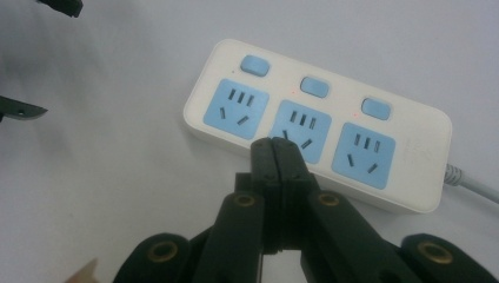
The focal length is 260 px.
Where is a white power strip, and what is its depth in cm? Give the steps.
Location: (371, 138)
Endpoints: (195, 84), (444, 171)
Apparent size = sqrt((444 - 195)^2 + (171 - 84)^2) = 264 px
True size: about 16.6 cm
Depth = focal length * true size / apparent size = 260 * 16.6 / 264 = 16.3 cm
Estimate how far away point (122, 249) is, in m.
0.169
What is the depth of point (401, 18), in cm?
22.1
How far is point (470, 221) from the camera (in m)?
0.178
